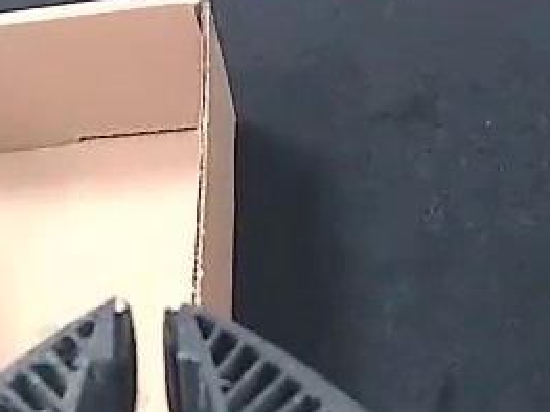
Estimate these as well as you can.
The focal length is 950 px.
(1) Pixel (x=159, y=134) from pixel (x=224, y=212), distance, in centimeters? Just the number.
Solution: 5.5
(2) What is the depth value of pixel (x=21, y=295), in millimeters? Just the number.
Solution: 263
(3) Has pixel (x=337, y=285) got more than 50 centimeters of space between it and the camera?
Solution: no
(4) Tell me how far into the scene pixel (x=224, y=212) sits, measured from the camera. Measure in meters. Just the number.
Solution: 0.248
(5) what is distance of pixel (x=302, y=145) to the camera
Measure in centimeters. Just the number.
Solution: 28.5
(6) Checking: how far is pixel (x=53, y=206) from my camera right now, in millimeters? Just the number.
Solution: 281
